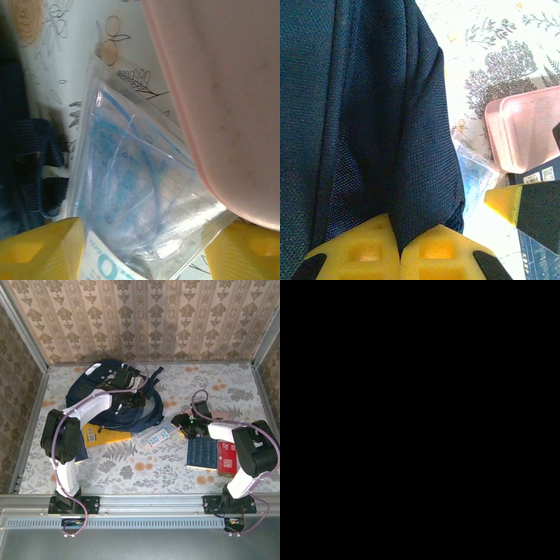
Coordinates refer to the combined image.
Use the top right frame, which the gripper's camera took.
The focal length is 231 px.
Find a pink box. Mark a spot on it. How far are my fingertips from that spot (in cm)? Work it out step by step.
Where the fingertips would meet: pixel (399, 226), depth ≈ 9.4 cm
Pink box: pixel (526, 127), depth ≈ 26.3 cm
Forward = object depth - fingertip depth = 26.3 - 9.4 = 16.9 cm
Right of the fingertips ≈ 14.9 cm
Down from the fingertips ≈ -5.1 cm
Distance = sqrt(forward^2 + right^2 + down^2) = sqrt(16.9^2 + 14.9^2 + (-5.1)^2) = 23.1 cm
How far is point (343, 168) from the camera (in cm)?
9.2
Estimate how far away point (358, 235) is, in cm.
7.4
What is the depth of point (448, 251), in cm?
6.9
